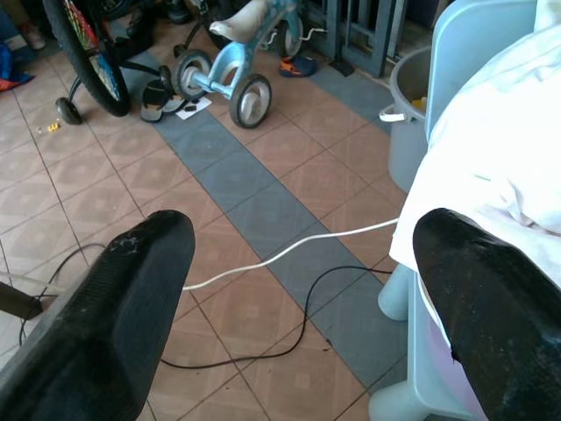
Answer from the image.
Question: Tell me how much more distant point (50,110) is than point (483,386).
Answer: 1258 millimeters

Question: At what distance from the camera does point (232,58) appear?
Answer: 1156 millimeters

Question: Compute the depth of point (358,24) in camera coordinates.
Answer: 1186 millimeters

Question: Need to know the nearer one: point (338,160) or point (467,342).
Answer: Point (467,342)

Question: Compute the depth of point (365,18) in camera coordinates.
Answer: 1168 millimeters

